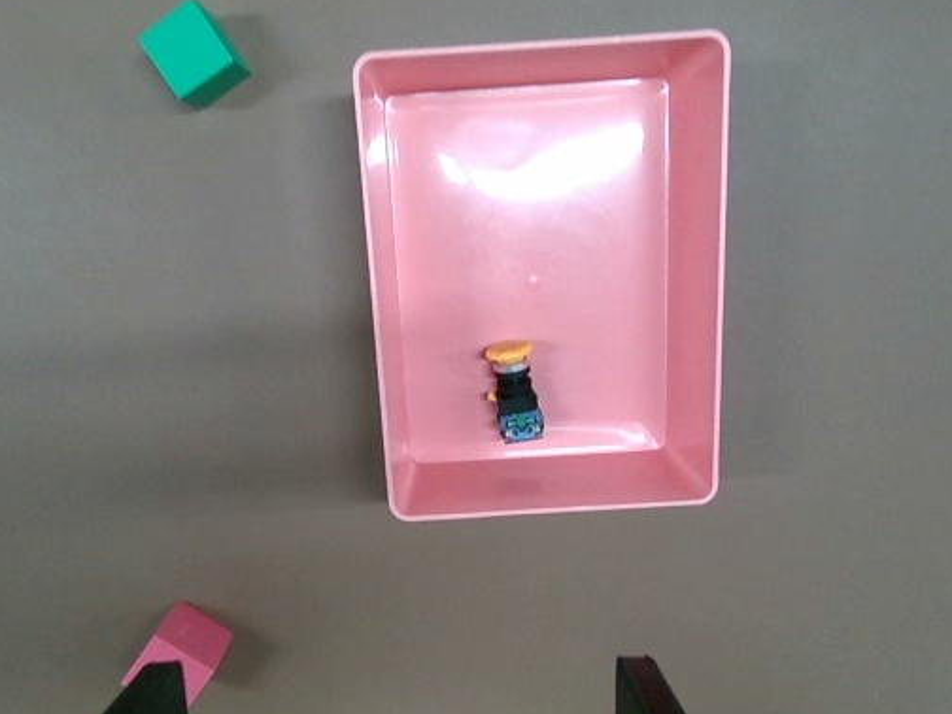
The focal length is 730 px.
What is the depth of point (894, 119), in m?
0.56
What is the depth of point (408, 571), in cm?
66.1
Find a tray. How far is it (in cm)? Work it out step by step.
Location: (701, 267)
Edge pixels: (540, 44), (568, 511)
Apparent span = sqrt((568 - 540)^2 + (511 - 44)^2) = 468 px
Physical span ≈ 32.4 cm
Distance = focal length * physical span / apparent span = 730 * 32.4 / 468 = 50.5 cm
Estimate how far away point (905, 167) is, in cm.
56.7
